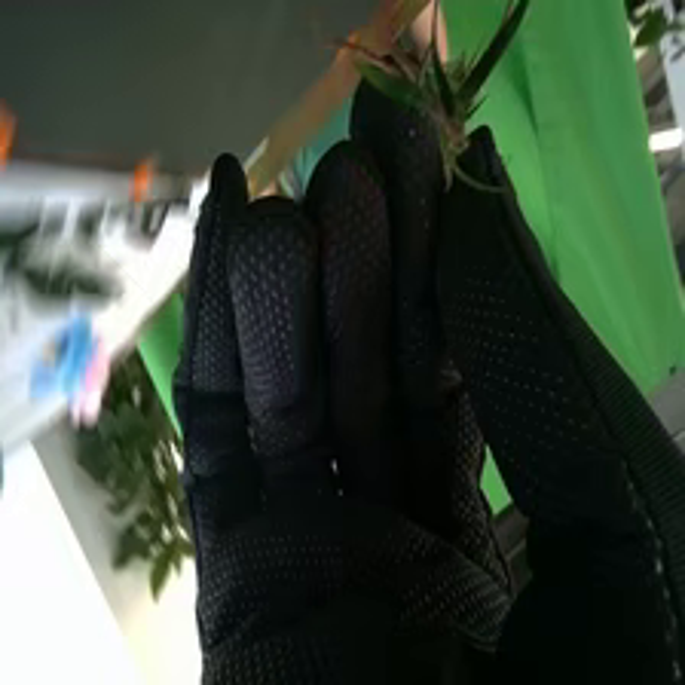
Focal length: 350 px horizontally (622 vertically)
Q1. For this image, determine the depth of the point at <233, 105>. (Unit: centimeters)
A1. 21.2

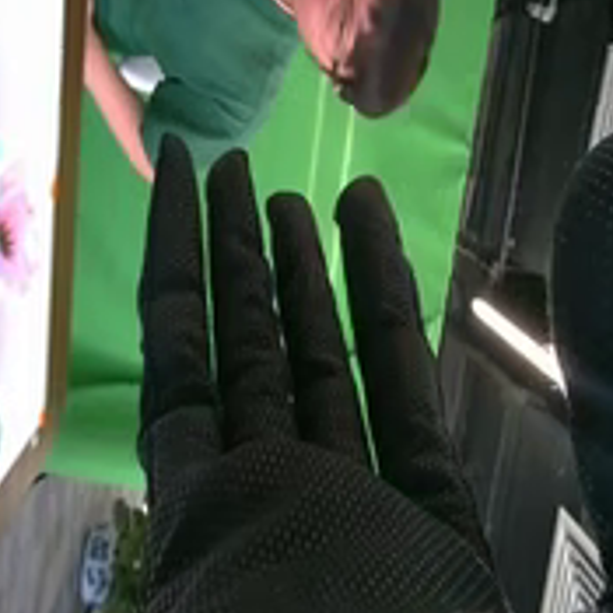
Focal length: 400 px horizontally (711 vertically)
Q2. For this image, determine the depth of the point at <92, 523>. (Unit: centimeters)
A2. 297.5

